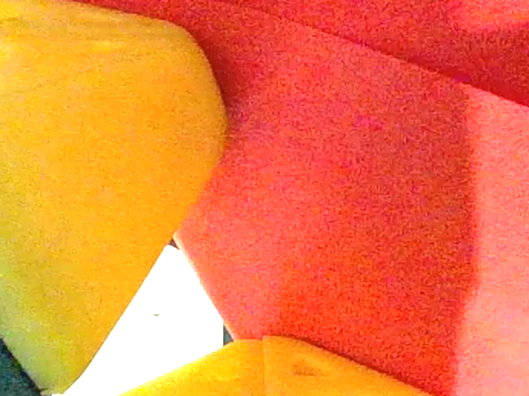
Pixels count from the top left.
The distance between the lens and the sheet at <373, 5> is 62 millimetres.
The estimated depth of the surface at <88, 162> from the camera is 61 millimetres.
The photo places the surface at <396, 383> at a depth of 77 millimetres.
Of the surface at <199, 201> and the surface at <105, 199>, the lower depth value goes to the surface at <105, 199>.
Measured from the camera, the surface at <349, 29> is 65 millimetres away.
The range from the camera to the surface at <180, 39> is 73 millimetres.
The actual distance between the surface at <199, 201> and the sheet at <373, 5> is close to 39 millimetres.
